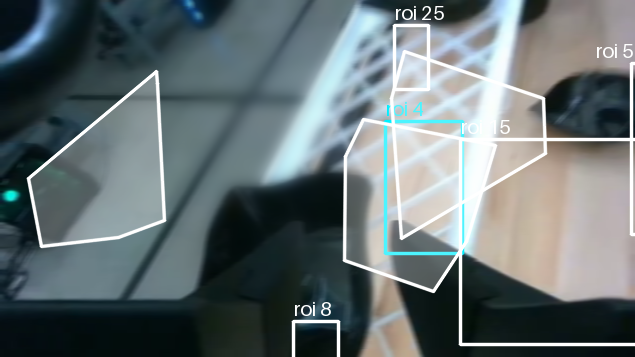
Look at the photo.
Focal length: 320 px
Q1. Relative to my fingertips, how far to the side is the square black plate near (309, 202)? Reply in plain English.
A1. Relative to the jaws, the side-to-side position of the square black plate near (309, 202) is 1.6 cm to the left.

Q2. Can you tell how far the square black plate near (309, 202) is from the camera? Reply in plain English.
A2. The camera is separated from the square black plate near (309, 202) by 16.9 cm.

